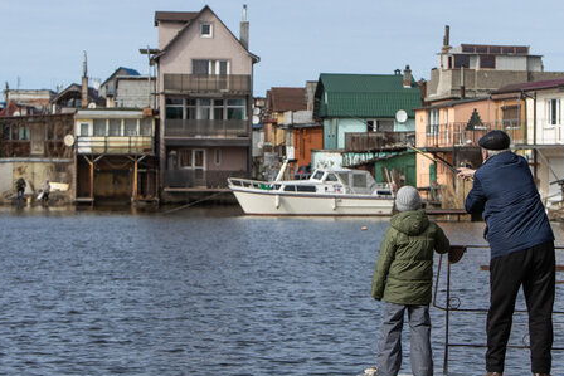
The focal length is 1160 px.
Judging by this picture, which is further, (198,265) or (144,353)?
(198,265)

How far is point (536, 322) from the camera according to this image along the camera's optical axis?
10136 mm

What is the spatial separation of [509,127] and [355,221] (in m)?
10.9

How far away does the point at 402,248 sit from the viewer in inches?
437

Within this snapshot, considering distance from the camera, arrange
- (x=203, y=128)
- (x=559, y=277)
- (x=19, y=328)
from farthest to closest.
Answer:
(x=203, y=128), (x=559, y=277), (x=19, y=328)

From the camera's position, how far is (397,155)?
79.0m

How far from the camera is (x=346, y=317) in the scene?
77.7 feet

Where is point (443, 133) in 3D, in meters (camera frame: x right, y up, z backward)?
(10.23, 3.42, -72.88)

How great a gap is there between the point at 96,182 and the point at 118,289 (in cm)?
5002

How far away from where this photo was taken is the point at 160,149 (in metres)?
76.7

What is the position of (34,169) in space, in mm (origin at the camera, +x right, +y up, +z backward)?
(-16849, 1300, -79269)

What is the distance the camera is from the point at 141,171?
3072 inches

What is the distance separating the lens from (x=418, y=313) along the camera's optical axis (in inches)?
439

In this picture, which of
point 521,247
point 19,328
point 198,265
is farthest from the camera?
point 198,265

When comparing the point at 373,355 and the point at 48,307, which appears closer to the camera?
the point at 373,355

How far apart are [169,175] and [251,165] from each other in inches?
251

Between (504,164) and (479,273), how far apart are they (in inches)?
983

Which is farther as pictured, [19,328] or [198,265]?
[198,265]

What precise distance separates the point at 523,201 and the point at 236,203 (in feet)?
221

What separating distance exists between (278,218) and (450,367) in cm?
4773

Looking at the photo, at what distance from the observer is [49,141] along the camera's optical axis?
263 feet

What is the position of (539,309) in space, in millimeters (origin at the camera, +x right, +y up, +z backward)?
(2247, -1065, -10106)

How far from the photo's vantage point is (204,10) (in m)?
77.0
